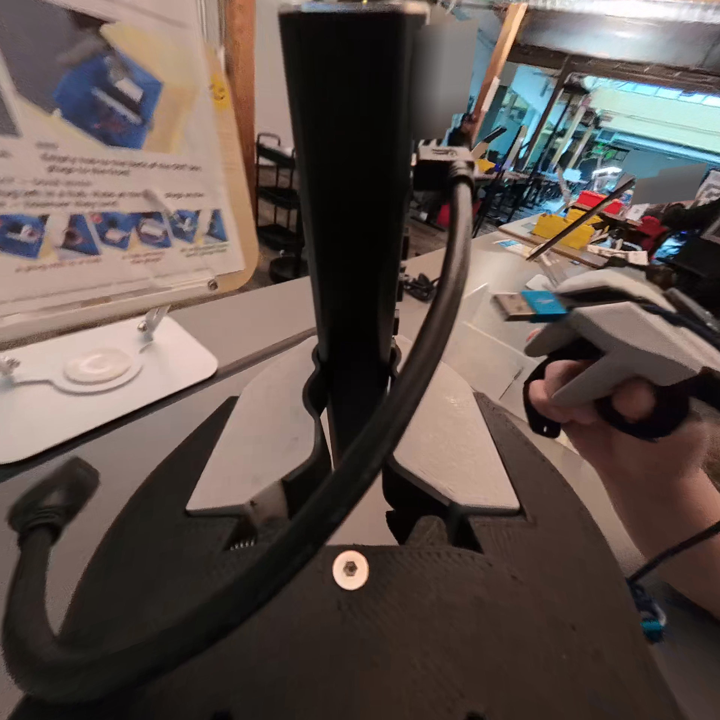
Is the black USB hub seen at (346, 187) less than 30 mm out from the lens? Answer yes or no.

no

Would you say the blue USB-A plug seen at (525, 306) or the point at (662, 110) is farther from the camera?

the point at (662, 110)

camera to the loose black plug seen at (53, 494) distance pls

about 135 mm

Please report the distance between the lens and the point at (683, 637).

about 287 mm

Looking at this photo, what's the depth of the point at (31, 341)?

about 407 mm

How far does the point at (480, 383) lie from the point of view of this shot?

about 498 mm

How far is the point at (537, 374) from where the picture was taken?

about 228 mm

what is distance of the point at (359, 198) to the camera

about 64 mm

